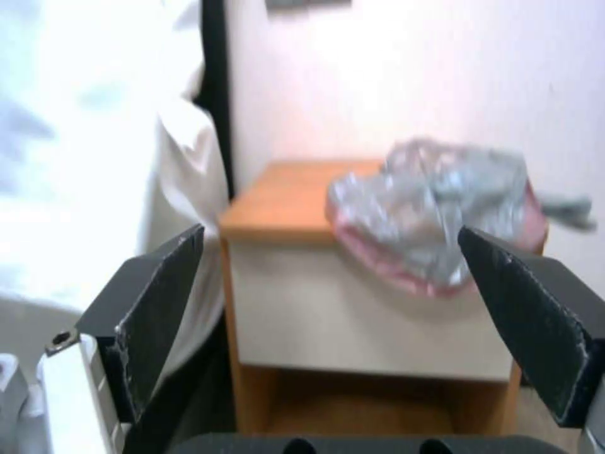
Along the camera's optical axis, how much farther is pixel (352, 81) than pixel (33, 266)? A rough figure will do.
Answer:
approx. 516 millimeters
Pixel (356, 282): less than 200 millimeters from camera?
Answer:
nope
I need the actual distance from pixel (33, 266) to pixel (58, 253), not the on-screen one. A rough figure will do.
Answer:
approx. 10 millimeters
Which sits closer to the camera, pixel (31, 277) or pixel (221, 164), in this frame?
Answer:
pixel (31, 277)
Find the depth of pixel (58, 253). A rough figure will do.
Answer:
approx. 130 millimeters
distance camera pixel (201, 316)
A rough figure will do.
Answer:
approx. 470 millimeters
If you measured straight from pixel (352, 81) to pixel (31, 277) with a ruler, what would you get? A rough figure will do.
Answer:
approx. 614 millimeters
